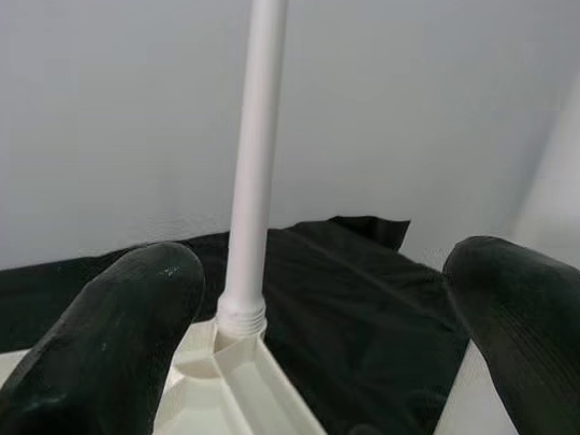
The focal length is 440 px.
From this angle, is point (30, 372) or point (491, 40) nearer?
point (30, 372)

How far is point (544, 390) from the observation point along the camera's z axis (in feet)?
0.22

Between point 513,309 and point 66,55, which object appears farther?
point 66,55

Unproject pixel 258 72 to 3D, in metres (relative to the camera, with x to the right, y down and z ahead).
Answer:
(-0.026, -0.118, 0.360)

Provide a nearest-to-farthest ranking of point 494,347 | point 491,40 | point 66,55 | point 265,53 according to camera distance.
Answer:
point 494,347 → point 265,53 → point 66,55 → point 491,40

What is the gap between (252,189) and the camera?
39.3 cm

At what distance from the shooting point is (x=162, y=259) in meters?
0.08

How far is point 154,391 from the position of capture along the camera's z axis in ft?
0.23

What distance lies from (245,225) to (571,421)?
13.83 inches

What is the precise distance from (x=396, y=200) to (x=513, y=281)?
827mm

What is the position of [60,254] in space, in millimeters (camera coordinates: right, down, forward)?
(-299, 48, 565)

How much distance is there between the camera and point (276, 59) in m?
0.36

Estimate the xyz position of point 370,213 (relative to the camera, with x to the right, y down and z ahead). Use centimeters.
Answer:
(15.8, -0.8, 86.4)

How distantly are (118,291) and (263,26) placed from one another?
0.32 m

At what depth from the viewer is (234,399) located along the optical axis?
388 millimetres

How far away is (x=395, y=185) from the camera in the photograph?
2.849ft

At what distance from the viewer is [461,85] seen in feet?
2.78

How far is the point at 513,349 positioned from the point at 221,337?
0.38m

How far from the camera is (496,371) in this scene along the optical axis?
0.08 metres

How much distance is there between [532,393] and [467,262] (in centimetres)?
3.0

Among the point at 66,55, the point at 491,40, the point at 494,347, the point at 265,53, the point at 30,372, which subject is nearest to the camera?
the point at 30,372

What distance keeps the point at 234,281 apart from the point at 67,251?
287 mm
